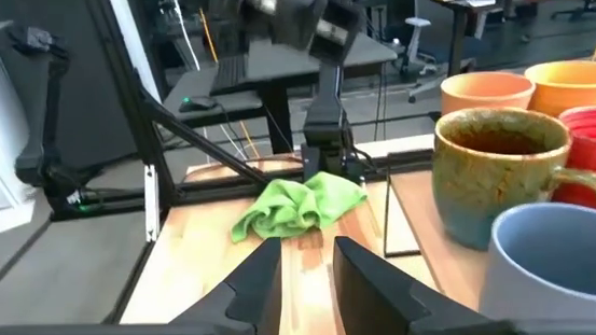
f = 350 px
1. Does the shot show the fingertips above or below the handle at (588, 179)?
In the shot, the fingertips are below the handle at (588, 179).
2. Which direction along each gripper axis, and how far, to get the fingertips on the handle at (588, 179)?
In the end effector's frame, the offset from the fingertips to the handle at (588, 179) is 21.4 cm right, 2.5 cm down and 14.2 cm forward.
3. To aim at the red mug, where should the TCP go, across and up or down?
Aligning the claw with the red mug in the tool frame takes 28.0 cm right and 0.2 cm up.
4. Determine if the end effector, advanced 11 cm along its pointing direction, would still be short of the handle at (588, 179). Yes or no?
Yes
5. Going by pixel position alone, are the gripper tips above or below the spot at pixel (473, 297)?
In the picture, the gripper tips are above the spot at pixel (473, 297).
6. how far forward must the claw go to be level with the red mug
The forward offset of the red mug from the gripper's fingertips along the approach axis is 23.2 cm.
